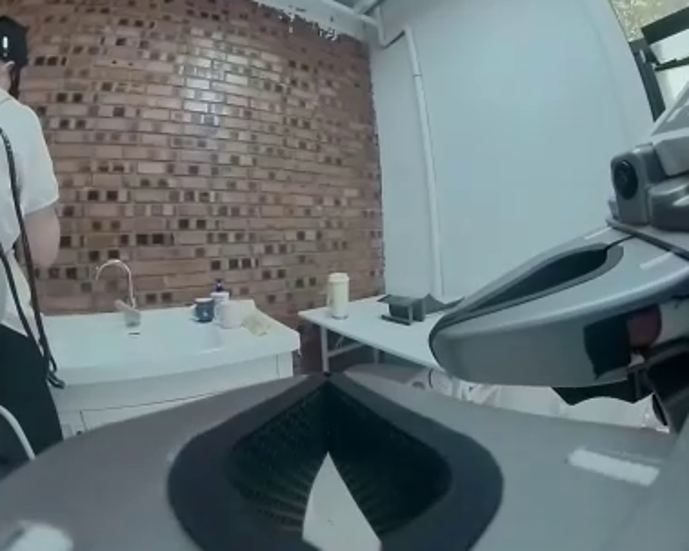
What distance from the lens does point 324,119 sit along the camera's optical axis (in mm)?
1365

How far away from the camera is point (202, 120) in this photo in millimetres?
1001

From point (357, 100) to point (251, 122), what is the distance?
71.6 cm

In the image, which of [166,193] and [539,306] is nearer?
[539,306]

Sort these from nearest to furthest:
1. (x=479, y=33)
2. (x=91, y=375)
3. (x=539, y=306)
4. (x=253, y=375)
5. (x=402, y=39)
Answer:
(x=539, y=306), (x=91, y=375), (x=253, y=375), (x=479, y=33), (x=402, y=39)

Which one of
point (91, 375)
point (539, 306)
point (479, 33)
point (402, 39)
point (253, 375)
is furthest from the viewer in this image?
point (402, 39)

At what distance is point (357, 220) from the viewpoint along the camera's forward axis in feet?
5.125

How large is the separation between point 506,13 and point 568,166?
0.751 m

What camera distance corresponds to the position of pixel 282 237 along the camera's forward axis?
129.7cm

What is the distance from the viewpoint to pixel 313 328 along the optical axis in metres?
1.399

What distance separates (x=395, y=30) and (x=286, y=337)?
1807 millimetres

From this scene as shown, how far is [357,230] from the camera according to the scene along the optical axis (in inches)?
61.70

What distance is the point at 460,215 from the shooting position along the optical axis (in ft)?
4.087

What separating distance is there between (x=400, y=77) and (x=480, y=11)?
1.883 feet

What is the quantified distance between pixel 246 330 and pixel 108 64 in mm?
1257

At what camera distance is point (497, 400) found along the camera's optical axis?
1.004 m

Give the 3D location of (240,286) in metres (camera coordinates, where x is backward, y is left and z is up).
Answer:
(-1.192, 0.467, -0.055)

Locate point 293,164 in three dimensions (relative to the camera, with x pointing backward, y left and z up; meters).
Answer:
(-1.292, 0.255, 0.558)

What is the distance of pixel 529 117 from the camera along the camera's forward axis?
89.5 centimetres

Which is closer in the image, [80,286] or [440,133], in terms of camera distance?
[80,286]

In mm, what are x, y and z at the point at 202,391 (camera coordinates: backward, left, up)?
(-706, 397, -341)

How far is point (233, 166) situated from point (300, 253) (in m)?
0.534

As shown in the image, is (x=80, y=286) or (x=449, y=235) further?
(x=449, y=235)
